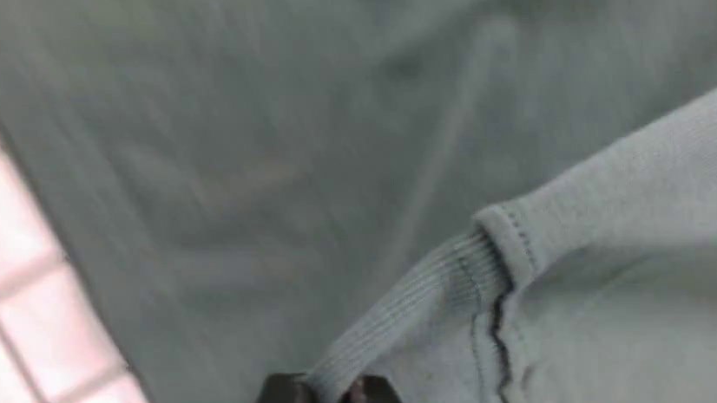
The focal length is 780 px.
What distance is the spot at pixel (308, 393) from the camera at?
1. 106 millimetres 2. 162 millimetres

1

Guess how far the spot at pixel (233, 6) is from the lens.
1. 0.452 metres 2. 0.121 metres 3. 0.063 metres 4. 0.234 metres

4

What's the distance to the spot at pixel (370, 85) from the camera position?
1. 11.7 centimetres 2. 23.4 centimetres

2

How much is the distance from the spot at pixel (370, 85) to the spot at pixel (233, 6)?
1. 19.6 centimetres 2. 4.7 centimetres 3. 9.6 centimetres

2

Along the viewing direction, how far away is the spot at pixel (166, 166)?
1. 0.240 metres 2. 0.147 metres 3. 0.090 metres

1

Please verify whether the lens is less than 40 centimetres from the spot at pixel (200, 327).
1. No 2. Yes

2

